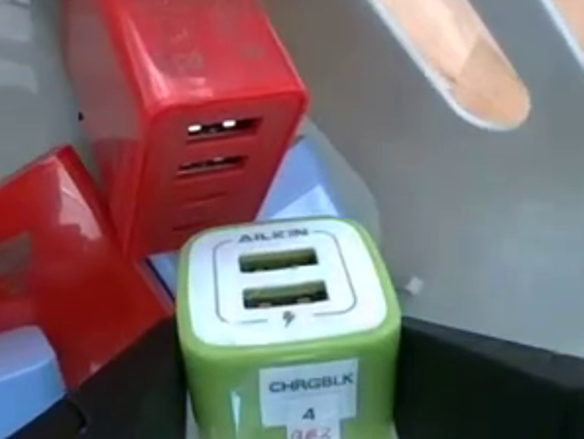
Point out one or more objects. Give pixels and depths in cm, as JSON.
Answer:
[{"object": "green charger", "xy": [284, 361], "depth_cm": 8.8}]

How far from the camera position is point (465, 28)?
20.5 cm

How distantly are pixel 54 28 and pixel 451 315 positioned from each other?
11.6cm

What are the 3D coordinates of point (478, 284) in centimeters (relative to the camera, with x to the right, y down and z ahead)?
(4.3, 1.5, 15.3)

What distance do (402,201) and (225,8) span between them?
82 millimetres

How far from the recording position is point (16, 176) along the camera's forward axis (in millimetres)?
121

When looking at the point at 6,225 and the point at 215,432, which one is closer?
the point at 215,432

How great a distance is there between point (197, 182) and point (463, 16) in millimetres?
131

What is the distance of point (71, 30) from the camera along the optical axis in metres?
0.128

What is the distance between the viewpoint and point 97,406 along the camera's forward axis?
0.069 meters

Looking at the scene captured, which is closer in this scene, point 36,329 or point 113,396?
point 113,396

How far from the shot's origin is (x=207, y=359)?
87mm

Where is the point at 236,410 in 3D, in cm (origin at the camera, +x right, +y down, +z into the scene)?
(-0.8, 2.7, 9.1)

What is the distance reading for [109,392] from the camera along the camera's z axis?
73 mm

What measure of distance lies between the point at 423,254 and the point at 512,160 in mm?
42

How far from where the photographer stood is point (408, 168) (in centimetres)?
15.8

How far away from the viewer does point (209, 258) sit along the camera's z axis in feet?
0.330

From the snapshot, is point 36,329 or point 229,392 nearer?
point 229,392
